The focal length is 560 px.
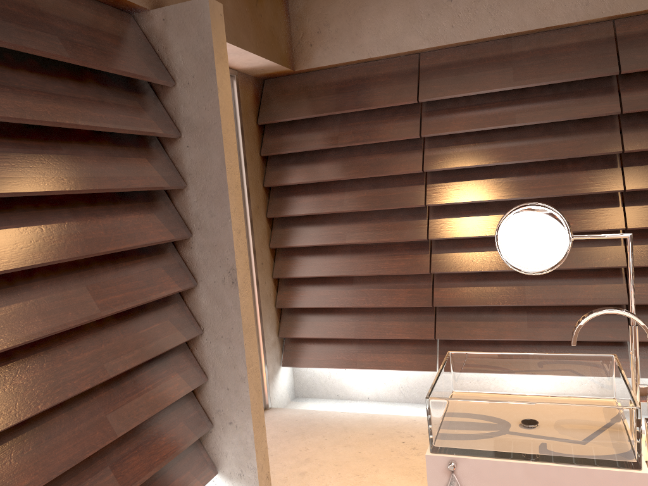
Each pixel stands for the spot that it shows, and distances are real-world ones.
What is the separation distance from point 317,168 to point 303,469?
5.48ft

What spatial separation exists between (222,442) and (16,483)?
909 millimetres

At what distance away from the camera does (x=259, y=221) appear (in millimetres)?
3380

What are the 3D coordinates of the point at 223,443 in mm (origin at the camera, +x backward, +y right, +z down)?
(-2212, -395, 792)

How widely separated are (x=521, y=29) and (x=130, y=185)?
2173 millimetres

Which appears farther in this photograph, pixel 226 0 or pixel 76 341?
pixel 226 0

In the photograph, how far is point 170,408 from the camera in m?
2.08

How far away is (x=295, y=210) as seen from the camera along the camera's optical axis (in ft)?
11.1

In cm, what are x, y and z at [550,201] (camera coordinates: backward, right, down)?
(-296, 119, -22)

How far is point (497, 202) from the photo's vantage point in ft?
10.0

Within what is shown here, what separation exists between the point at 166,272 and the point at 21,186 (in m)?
0.68

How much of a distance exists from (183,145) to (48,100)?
0.59 meters

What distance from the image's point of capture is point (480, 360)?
1.49 metres

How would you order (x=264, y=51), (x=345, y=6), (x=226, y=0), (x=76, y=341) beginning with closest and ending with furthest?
(x=76, y=341) < (x=226, y=0) < (x=264, y=51) < (x=345, y=6)

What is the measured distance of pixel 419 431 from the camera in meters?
2.89

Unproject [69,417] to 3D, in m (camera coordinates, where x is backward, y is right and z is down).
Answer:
(-1.63, -0.74, 0.50)

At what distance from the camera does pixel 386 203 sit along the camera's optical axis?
3.19 meters

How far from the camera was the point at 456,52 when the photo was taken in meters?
3.09

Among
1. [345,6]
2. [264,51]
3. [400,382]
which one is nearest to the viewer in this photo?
[264,51]

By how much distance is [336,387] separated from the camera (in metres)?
3.62

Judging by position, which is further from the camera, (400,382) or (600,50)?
(400,382)

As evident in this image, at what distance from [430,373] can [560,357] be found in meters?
2.04

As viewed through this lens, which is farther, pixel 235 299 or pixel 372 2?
pixel 372 2
